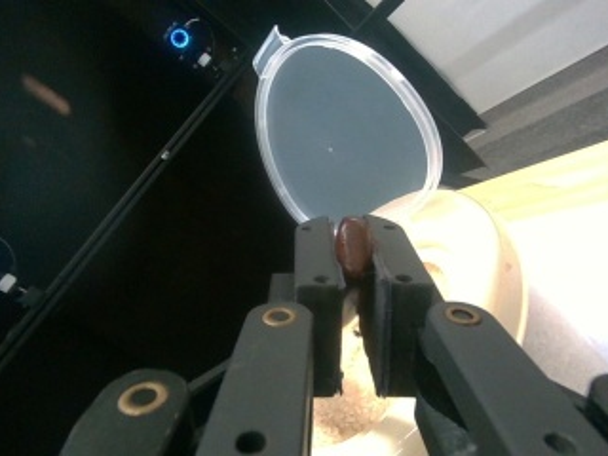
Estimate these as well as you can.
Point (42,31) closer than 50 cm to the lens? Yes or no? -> no
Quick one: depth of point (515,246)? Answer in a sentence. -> Point (515,246) has a depth from the camera of 19.7 cm.
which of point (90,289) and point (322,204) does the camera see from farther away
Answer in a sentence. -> Ranking point (90,289) and point (322,204) by depth, the farther comes out as point (90,289).
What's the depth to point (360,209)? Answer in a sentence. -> The scene depth at point (360,209) is 29.0 cm.
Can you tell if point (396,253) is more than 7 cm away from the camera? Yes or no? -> yes
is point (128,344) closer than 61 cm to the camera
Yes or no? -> no
